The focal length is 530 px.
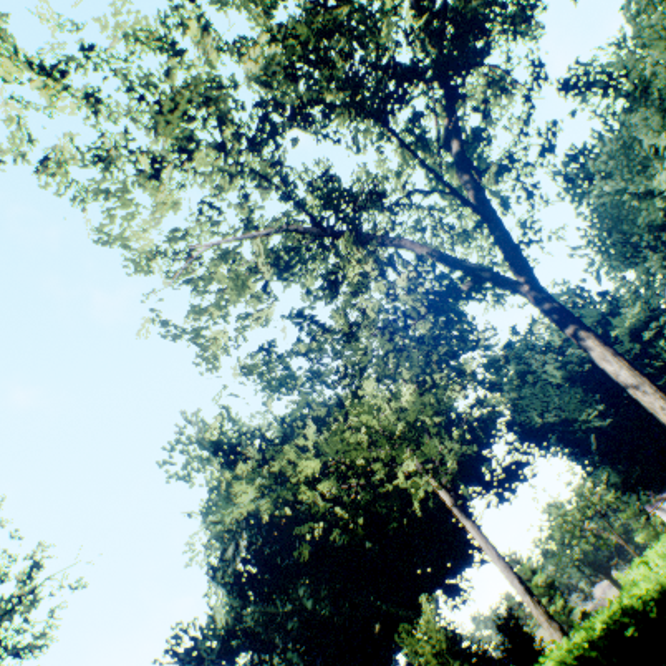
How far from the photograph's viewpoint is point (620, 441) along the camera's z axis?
4916cm

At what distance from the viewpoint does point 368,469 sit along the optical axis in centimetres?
3466

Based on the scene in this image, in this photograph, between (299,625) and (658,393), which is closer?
(658,393)

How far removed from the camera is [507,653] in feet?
147

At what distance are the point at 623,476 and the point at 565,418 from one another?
1494 cm

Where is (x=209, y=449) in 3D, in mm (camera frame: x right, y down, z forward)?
(-9196, 8839, 39742)

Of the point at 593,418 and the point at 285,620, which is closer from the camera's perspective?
the point at 285,620

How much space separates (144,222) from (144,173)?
6.43m

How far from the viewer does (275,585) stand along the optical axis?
36.2 m

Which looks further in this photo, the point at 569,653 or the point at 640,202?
the point at 640,202

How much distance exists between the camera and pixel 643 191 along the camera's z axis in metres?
27.6

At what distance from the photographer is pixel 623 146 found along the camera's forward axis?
2691 centimetres

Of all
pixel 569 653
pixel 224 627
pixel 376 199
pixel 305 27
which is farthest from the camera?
pixel 224 627

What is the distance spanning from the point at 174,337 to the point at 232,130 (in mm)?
7120

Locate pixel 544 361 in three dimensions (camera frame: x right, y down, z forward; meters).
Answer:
(21.72, 3.08, 53.62)

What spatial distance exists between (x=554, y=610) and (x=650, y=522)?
20.7m

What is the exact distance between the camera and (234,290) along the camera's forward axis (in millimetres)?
17707

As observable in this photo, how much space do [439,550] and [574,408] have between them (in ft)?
58.4

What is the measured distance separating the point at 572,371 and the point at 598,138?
2156cm

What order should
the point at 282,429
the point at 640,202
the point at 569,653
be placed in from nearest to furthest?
1. the point at 569,653
2. the point at 640,202
3. the point at 282,429

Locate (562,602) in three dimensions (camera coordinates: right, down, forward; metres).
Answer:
(31.05, 36.49, 69.36)

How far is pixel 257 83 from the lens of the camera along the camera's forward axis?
11.3 m

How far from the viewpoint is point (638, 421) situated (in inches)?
2109
